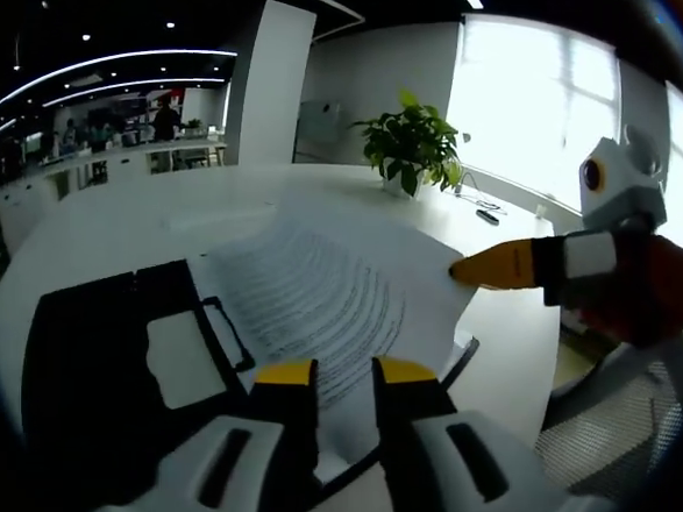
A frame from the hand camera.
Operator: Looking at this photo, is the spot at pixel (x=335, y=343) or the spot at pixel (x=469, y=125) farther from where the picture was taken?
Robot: spot at pixel (x=469, y=125)
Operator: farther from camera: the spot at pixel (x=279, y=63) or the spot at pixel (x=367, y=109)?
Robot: spot at pixel (x=367, y=109)
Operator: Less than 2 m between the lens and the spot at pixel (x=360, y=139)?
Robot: No.
